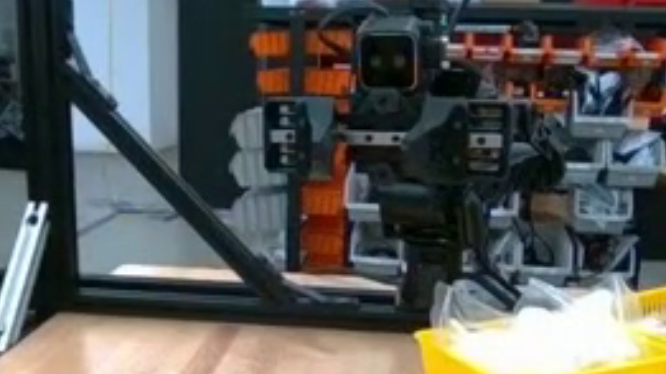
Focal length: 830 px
Q: The spot at pixel x=659, y=1 — depth?
[a] 3.74 meters [b] 2.18 meters
A: [b]
Q: Tell me the distance from the viewpoint to the spot at pixel x=212, y=298.
[a] 0.76 meters [b] 0.49 meters
A: [a]
Q: Which one is more distant from the lens: the spot at pixel x=303, y=314 or the spot at pixel x=527, y=344?
[a] the spot at pixel x=527, y=344 [b] the spot at pixel x=303, y=314
A: [b]
Q: What's the depth of the spot at pixel x=507, y=148 in this frame?
[a] 1.23 meters [b] 0.59 meters
A: [b]
Q: Is the spot at pixel x=24, y=11 in front of the spot at pixel x=377, y=54, as seen from the camera?
[a] No [b] Yes
A: [a]
Q: Length of the straight line joining the spot at pixel x=212, y=298 and the spot at pixel x=377, y=54?
[a] 0.18 meters [b] 0.45 meters [c] 0.29 meters [d] 0.69 meters
A: [c]
